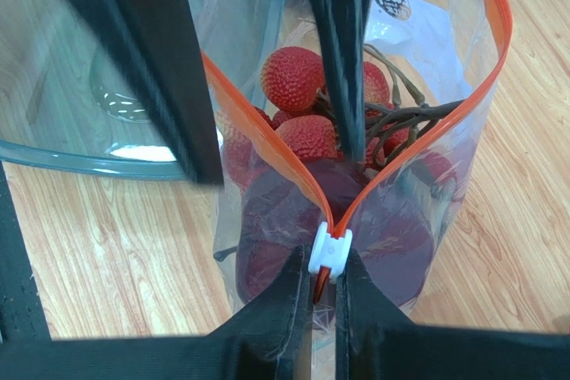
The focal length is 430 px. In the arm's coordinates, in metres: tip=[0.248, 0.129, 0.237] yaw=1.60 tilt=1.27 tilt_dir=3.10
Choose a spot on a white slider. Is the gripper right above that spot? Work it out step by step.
White slider: pixel (330, 250)
Spot straight below the gripper: (318, 260)
Offset right in the picture ≈ -0.004 m
Offset up in the picture ≈ -0.007 m, after correcting for the viewing angle (in raw pixels, the point is above the landing spot)
Picture right, in the arm's axes = (cos(yaw), sin(yaw)) = (cos(1.60), sin(1.60)) = (-0.029, 1.000)
Picture up, in the arm's axes = (-sin(yaw), cos(yaw)) = (-1.000, -0.029)
Move = offset right × picture right + offset up × picture up = -0.004 × (-0.029, 1.000) + (-0.007) × (-1.000, -0.029) = (0.007, -0.004) m
Target = tip + move = (0.248, 0.129) + (0.007, -0.004) = (0.255, 0.125) m
Distance to move = √(0.007² + (-0.004)²) = 0.008 m
Lined up (within 0.02 m)? 0.008 < 0.02, so yes
